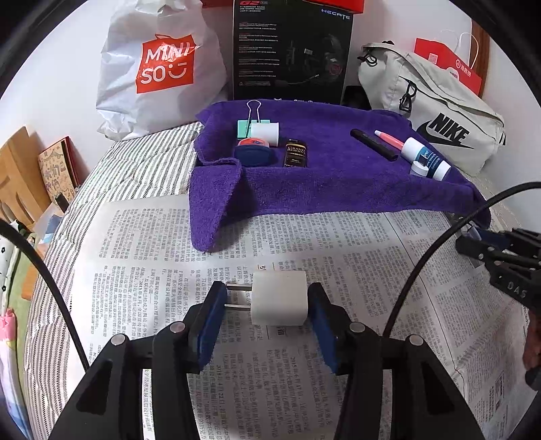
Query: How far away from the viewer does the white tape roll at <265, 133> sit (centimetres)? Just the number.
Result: 20.9
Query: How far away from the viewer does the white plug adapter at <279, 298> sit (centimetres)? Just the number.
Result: 9.8
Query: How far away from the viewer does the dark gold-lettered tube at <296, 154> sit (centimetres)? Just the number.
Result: 20.0
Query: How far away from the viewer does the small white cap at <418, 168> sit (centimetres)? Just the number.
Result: 19.2
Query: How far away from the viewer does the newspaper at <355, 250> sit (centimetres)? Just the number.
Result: 14.6
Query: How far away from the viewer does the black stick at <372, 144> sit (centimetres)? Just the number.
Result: 24.3
